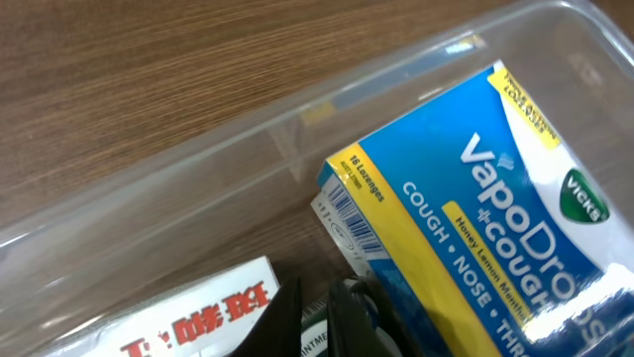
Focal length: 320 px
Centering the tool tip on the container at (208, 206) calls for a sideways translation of 0.055 m to the left.
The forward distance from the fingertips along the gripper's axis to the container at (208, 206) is 0.070 m.
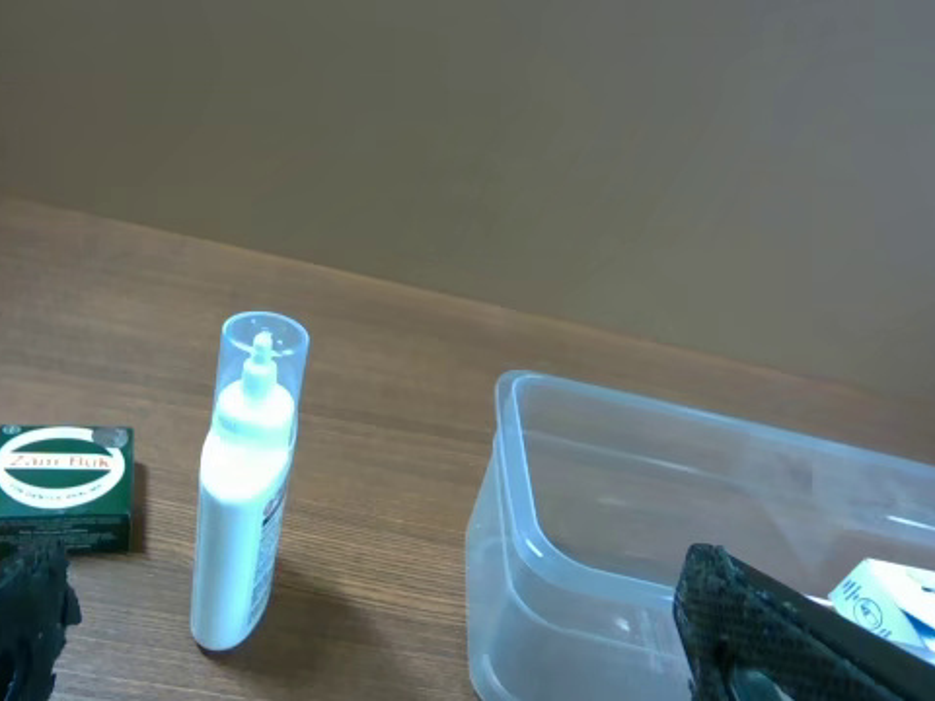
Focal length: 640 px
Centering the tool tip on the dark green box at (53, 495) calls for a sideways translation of 0.141 m to the left.
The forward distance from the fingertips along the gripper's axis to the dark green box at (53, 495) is 0.149 m.
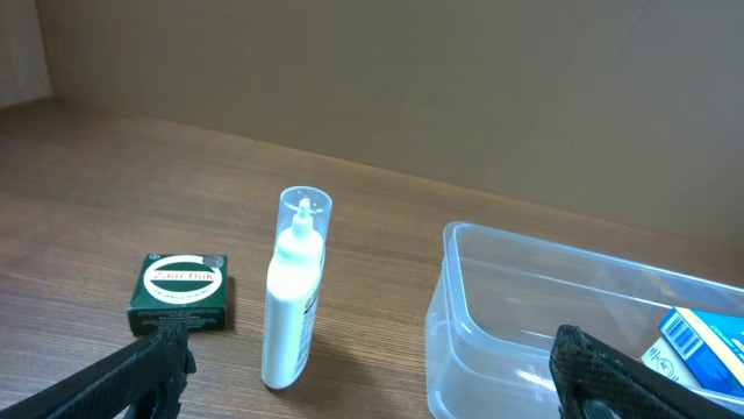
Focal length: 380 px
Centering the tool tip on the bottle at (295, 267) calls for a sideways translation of 0.042 m to the left.
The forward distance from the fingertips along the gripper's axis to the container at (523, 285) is 0.196 m.
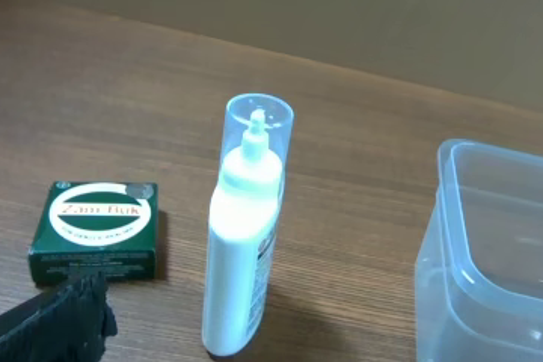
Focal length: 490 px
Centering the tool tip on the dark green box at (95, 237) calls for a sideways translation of 0.141 m to the left.
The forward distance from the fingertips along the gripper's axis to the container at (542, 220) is 0.196 m.
